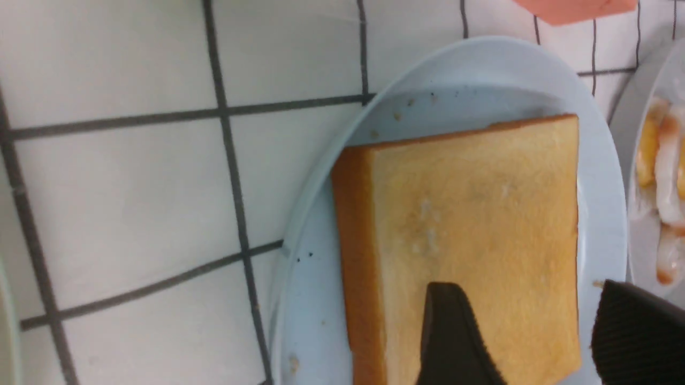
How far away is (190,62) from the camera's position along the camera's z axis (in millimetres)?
125

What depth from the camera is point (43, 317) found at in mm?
111

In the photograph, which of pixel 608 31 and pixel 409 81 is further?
pixel 608 31

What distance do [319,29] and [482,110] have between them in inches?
3.18

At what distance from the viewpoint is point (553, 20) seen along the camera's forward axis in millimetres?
217

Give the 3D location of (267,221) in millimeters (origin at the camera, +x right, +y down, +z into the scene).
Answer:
(-23, 7, 144)

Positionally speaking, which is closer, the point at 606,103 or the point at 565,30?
the point at 565,30

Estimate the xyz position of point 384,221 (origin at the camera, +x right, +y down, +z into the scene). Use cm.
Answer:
(1.2, 0.7, 14.6)

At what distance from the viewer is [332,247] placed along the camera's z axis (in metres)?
0.157

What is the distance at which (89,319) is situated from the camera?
0.385ft

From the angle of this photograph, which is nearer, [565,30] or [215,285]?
[215,285]

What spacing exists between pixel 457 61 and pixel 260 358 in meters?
0.122

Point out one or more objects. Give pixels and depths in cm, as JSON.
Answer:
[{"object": "slice", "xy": [525, 285], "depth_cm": 19.6}]

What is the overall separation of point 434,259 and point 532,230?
0.190ft

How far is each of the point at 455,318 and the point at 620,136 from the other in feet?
0.651

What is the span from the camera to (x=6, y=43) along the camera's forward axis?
0.101m

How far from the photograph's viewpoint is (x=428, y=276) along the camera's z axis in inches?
6.29

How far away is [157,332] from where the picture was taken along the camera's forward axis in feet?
0.419
